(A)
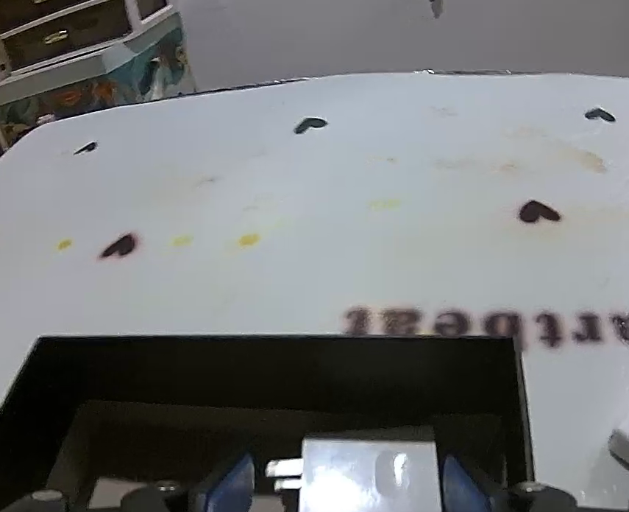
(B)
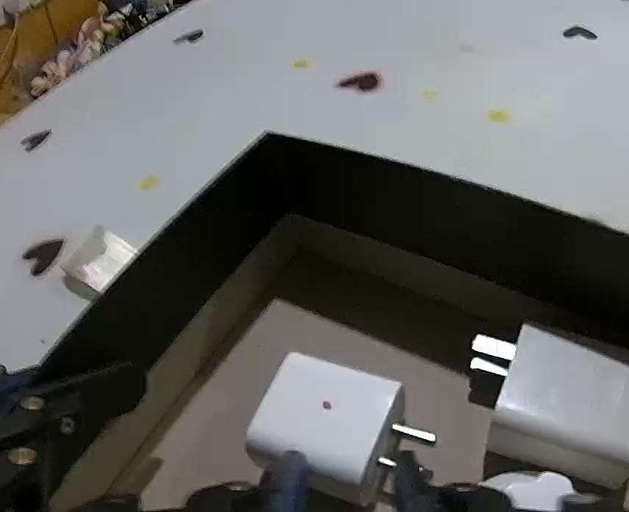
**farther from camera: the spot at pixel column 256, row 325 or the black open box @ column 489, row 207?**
the spot at pixel column 256, row 325

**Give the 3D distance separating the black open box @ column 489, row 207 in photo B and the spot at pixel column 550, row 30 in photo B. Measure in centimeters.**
32.1cm

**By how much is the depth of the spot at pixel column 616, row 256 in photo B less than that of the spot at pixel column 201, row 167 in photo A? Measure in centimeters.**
30.7cm

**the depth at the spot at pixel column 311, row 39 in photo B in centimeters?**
44.8cm

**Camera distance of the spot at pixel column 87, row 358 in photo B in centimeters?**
17.4cm

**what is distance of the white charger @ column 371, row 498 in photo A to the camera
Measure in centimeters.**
17.9cm

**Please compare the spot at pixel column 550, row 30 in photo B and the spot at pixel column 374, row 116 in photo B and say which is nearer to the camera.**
the spot at pixel column 374, row 116 in photo B

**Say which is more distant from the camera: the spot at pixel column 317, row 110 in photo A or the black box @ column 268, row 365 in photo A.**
the spot at pixel column 317, row 110 in photo A

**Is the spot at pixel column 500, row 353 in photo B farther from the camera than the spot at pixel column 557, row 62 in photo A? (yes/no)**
no

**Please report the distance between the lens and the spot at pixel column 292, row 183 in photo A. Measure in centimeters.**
41.5cm

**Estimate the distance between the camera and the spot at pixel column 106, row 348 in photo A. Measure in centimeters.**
21.3cm

